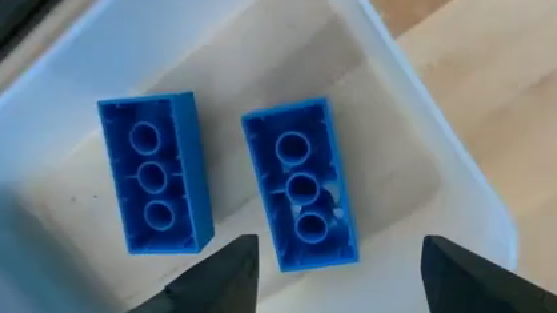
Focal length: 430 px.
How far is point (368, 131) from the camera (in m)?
0.177
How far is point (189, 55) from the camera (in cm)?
18.0
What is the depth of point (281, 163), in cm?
16.1
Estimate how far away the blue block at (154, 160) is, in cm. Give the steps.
Physical span ≈ 6.3 cm
Edge pixels: (145, 98), (168, 252)
Span in the image = √((168 - 145)² + (252 - 98)²) = 156 px
Distance from the camera = focal length × physical span / span in the image = 430 × 6.3 / 156 = 17.4 cm
